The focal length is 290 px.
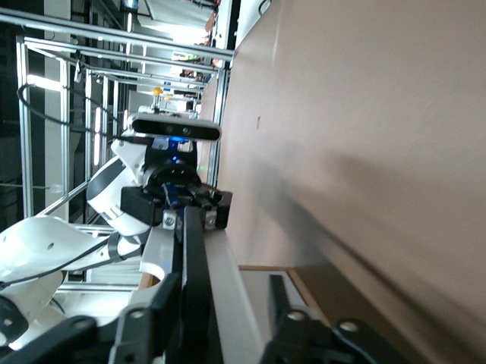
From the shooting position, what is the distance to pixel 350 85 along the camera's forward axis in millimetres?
313

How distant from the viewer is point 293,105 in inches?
18.87

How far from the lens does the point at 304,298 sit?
13.23 inches

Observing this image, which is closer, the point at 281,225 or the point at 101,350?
the point at 101,350

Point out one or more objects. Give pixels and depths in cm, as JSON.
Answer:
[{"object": "bar", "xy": [195, 266], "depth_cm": 16.2}]

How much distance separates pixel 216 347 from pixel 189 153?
0.222m

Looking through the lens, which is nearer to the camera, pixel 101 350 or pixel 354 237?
pixel 101 350

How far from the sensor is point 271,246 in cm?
51.9

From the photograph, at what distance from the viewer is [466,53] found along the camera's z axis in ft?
0.596

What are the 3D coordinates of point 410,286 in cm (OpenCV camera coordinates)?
(11.7, 7.3, 20.7)

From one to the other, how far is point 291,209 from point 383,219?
20.5 cm

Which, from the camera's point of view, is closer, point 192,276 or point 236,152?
point 192,276

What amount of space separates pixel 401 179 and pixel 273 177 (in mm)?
327

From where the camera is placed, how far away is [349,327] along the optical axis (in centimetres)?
10.6

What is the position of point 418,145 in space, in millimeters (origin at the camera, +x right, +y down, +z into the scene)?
(127, -27, 213)

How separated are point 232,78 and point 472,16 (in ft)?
3.508

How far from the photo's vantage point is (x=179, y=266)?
0.228 metres

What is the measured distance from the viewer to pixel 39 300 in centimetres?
57.1
